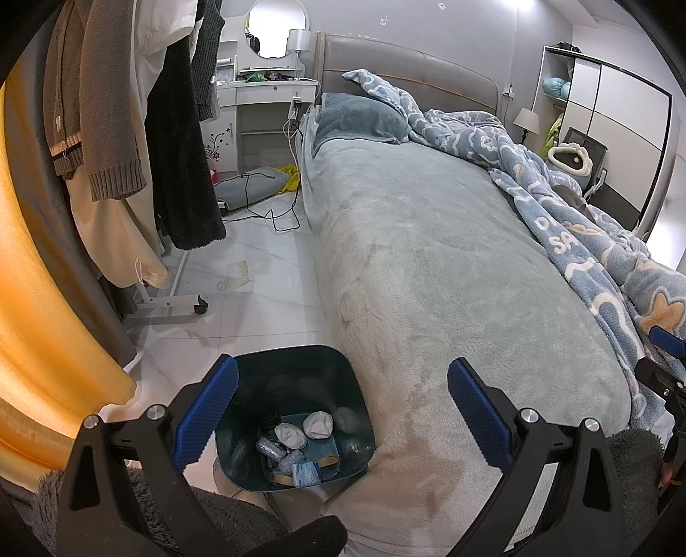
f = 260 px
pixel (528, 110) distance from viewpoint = 154.0 cm.
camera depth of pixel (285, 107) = 141.1 cm.
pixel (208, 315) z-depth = 78.0 cm.
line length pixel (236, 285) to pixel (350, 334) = 63.3 cm.
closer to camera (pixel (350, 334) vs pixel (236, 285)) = Pixel (350, 334).
